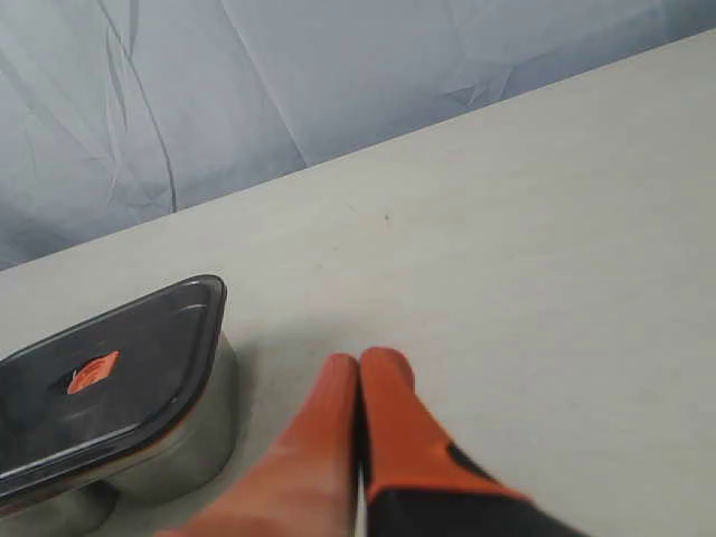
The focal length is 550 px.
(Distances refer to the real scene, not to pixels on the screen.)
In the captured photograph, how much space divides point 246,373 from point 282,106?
1.240ft

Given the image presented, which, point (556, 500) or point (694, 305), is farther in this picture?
point (694, 305)

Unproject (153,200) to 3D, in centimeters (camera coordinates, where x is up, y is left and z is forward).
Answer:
(6.3, 28.8, 78.7)

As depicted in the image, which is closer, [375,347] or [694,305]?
[694,305]

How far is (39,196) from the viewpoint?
2.619 ft

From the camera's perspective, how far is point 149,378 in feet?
1.061

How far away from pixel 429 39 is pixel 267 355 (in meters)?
0.398

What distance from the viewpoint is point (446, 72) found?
0.638 metres

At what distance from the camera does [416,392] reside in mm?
337

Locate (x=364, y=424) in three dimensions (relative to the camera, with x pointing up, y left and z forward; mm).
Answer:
(-32, -1, 99)

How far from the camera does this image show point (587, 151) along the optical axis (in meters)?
0.470

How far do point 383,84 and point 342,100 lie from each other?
0.172 ft

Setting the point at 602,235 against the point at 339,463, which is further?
the point at 602,235

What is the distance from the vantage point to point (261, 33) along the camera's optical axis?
623mm

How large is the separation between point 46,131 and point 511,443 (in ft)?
2.317

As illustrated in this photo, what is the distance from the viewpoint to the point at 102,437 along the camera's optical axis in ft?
0.973

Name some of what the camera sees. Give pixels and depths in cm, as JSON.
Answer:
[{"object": "lunch box", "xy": [178, 437], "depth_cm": 31.5}]

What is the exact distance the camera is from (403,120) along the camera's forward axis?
67.9cm
